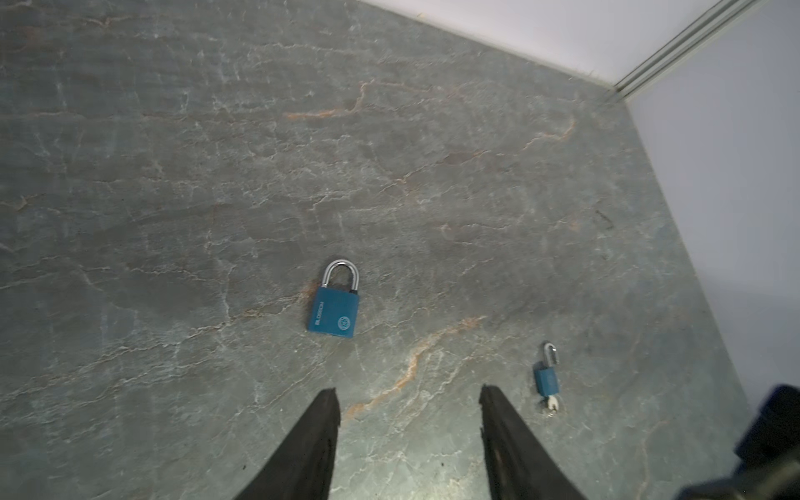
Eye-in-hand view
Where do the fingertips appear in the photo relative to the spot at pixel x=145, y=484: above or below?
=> In the photo, the fingertips are above the spot at pixel x=145, y=484.
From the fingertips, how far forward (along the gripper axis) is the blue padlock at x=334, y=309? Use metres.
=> About 0.127 metres along the axis.
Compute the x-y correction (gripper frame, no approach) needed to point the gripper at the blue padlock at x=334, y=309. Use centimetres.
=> Go 5.6 centimetres to the left and 6.2 centimetres down.
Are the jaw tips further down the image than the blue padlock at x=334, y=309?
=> Yes.
